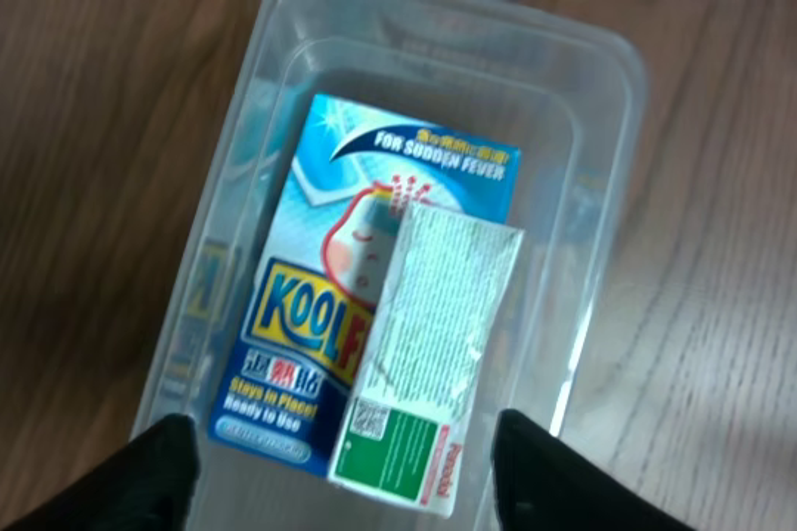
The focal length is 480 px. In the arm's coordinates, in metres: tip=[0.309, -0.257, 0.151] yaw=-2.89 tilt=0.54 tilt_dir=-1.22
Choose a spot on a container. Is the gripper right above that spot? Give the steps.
Container: pixel (498, 71)
Going straight down, the gripper lands at: (347, 362)
Offset right in the image ≈ 0.080 m
Offset up in the image ≈ 0.154 m
Image right, in the arm's axes = (cos(yaw), sin(yaw)) = (cos(-2.89), sin(-2.89)) = (-0.969, -0.249)
Image up, in the arm's axes = (-sin(yaw), cos(yaw)) = (0.249, -0.969)
Move = offset right · image right + offset up · image up = 0.080 · (-0.969, -0.249) + 0.154 · (0.249, -0.969) = (-0.039, -0.169) m
Goal = tip + move = (0.309, -0.257) + (-0.039, -0.169) = (0.270, -0.426) m
Distance to move = √((-0.039)² + (-0.169)²) = 0.173 m
Lined up (within 0.02 m)? 0.173 ≥ 0.02, so no
